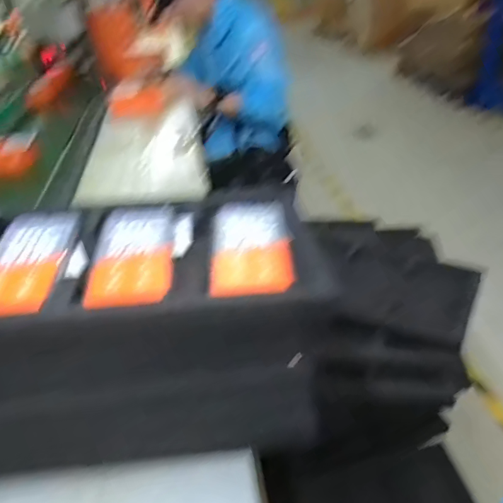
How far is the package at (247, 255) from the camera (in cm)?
50.9
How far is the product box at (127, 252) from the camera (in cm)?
49.2
